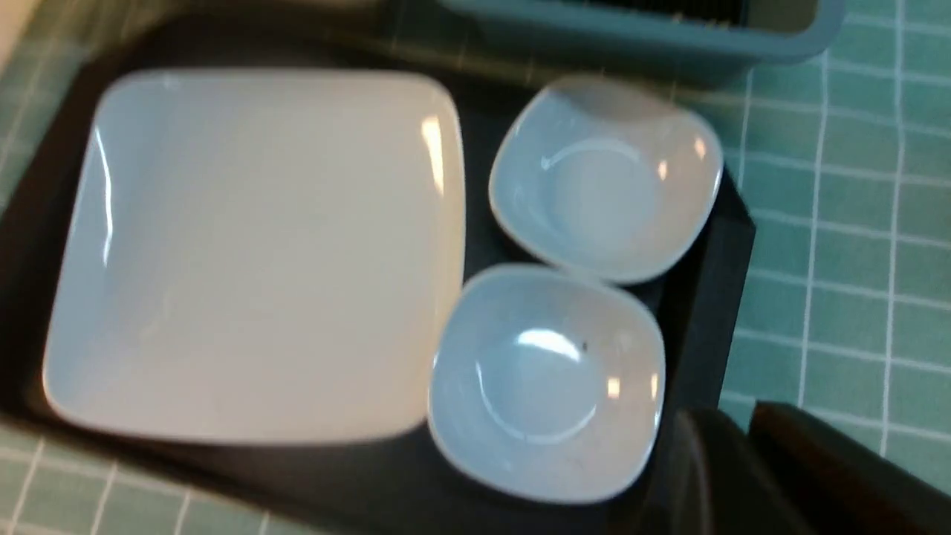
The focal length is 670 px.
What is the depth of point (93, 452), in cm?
39.3
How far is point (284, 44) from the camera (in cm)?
45.4
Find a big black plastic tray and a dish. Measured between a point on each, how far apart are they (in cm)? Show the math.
Big black plastic tray: pixel (381, 485), depth ≈ 38.2 cm
Dish: pixel (550, 368), depth ≈ 39.4 cm
Difference in the image plane ≈ 11.6 cm
Depth difference = 39.4 - 38.2 = 1.2 cm
Straight-line distance = √(difference in the image plane² + depth difference²) = √(11.6² + 1.2²) = 11.7 cm
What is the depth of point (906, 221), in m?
0.42
